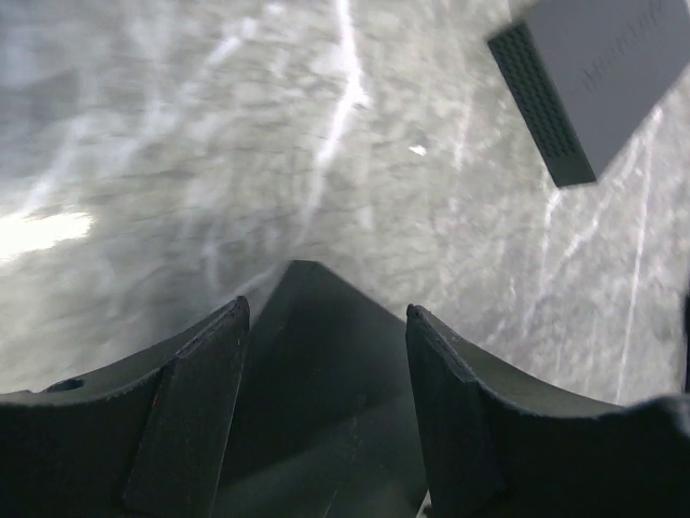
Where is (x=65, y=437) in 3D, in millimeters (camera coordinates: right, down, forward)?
(-35, 22, 53)

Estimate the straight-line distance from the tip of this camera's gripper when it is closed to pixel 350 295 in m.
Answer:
0.036

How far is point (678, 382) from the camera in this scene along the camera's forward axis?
336 mm

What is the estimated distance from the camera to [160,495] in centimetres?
8.1

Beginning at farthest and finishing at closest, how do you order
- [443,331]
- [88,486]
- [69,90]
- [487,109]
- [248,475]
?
[487,109] > [248,475] > [69,90] > [443,331] > [88,486]

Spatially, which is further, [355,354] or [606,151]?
[606,151]

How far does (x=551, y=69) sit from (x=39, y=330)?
0.252 meters

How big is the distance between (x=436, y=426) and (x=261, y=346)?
84 mm

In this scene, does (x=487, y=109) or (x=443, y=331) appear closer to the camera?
(x=443, y=331)

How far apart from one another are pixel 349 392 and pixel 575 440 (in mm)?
143

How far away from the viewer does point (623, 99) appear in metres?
0.247

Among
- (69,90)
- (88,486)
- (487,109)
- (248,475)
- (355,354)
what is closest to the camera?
(88,486)

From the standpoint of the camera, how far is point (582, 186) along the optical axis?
27.0 cm

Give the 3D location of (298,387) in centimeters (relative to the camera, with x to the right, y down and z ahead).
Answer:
(-1.8, 5.1, 17.0)

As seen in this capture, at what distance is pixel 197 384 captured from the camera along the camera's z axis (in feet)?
0.328

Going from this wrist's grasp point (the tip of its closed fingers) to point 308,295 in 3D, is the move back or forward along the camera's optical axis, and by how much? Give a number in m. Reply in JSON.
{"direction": "forward", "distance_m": 0.023}

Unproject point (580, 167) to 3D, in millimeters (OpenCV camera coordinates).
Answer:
(134, -53, 237)

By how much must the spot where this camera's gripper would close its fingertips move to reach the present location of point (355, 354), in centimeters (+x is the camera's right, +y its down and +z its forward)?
(1.1, 2.2, 3.4)

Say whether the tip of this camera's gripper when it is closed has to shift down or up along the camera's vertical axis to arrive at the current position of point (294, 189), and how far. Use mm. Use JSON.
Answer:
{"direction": "up", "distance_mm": 48}

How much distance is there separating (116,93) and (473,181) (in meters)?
0.169

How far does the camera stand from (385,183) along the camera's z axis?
19.7 centimetres

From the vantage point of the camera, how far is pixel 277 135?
0.564ft

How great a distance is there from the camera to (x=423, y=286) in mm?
209

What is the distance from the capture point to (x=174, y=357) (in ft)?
0.302

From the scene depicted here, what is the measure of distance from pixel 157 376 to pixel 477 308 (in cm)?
18.1

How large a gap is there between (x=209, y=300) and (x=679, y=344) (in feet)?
1.216
